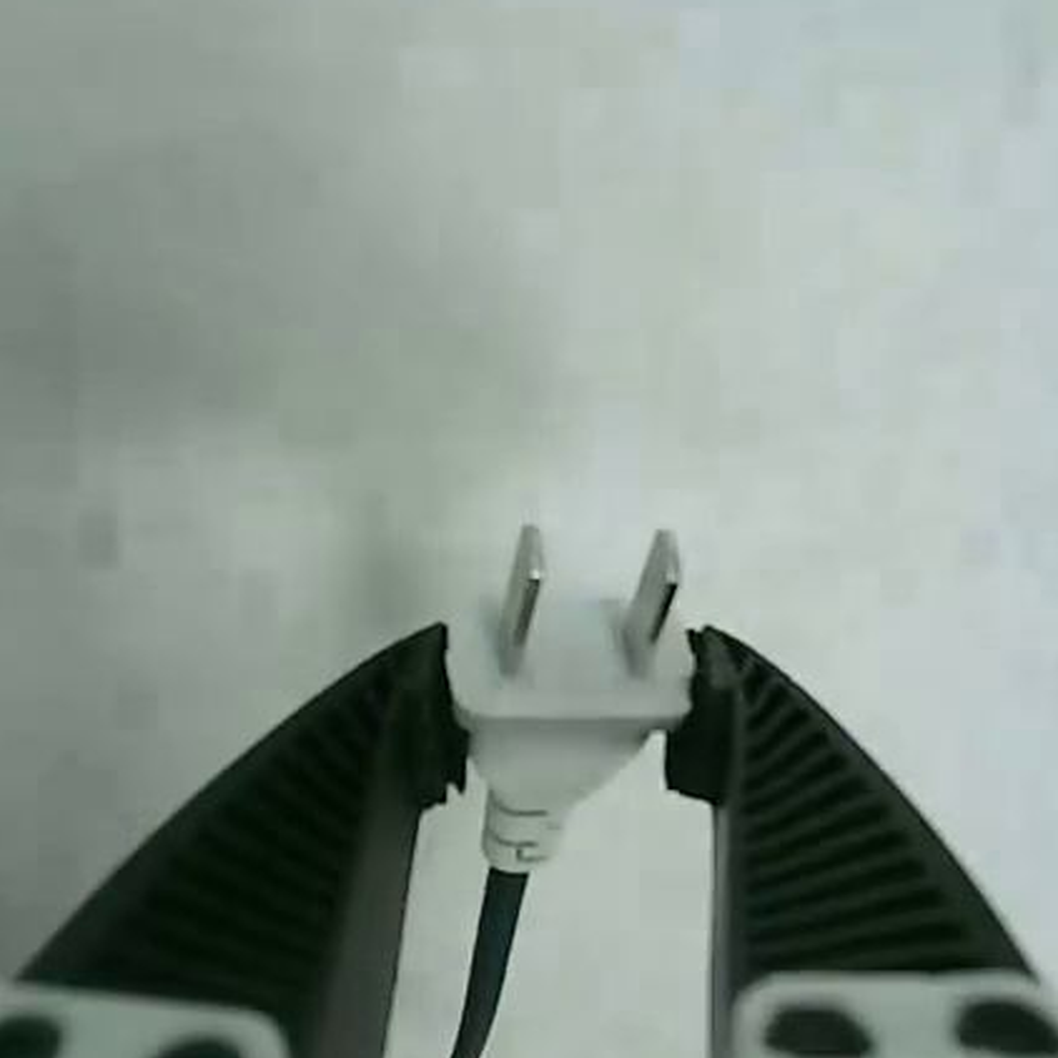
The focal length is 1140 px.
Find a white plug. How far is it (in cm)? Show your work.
Location: (562, 693)
Edges: (458, 708), (689, 677)
Size in pixels = sqrt((689 - 458)**2 + (708 - 677)**2) = 233 px
Actual size ~ 2.6 cm
Distance = focal length * actual size / size in pixels = 1140 * 2.6 / 233 = 12.7 cm
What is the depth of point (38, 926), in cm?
23.0
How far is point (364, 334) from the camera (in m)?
0.16
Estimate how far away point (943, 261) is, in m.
0.14
